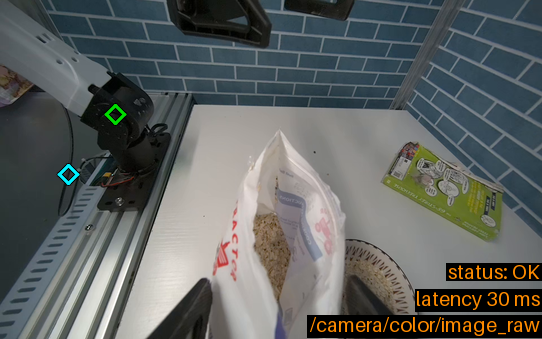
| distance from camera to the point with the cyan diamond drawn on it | 36.1 cm |
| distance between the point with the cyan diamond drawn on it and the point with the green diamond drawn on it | 20.0 cm |
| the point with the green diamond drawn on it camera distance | 27.4 cm |
